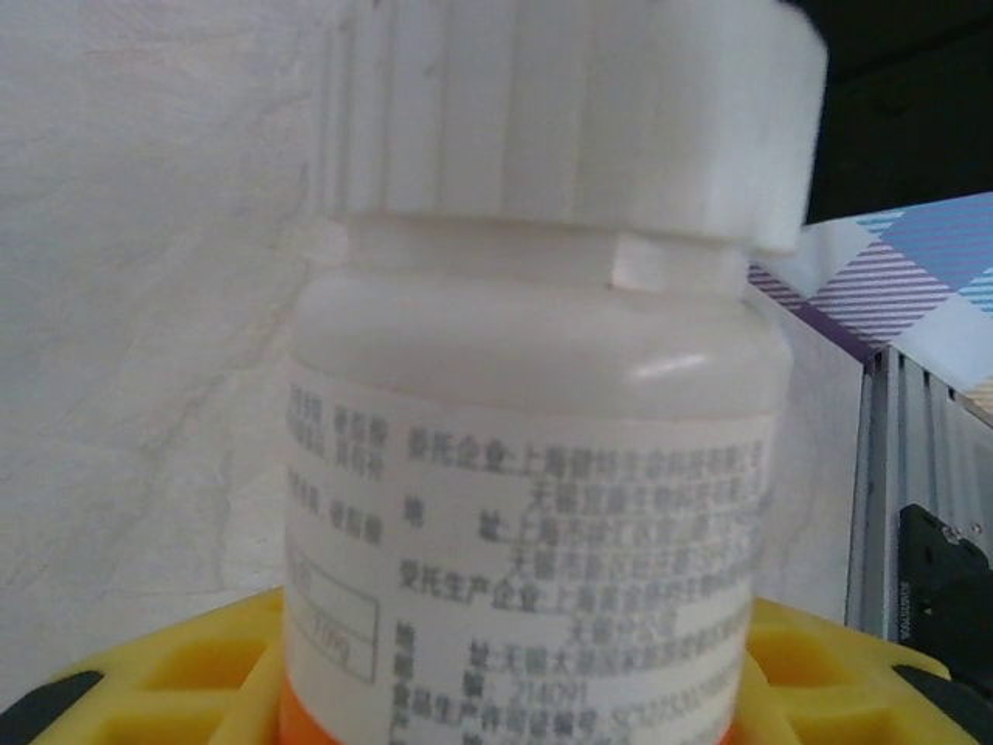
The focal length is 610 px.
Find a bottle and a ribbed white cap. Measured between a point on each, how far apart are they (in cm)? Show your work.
Bottle: pixel (539, 381), depth ≈ 4.7 cm
Ribbed white cap: pixel (615, 115), depth ≈ 4.7 cm
Gap across the image ≈ 2.2 cm
Depth gap = 4.7 - 4.7 = 0.0 cm
Distance = √(gap across the image² + depth gap²) = √(2.2² + 0.0²) = 2.2 cm
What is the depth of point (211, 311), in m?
0.325
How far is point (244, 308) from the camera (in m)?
0.335
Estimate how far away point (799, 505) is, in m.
0.415
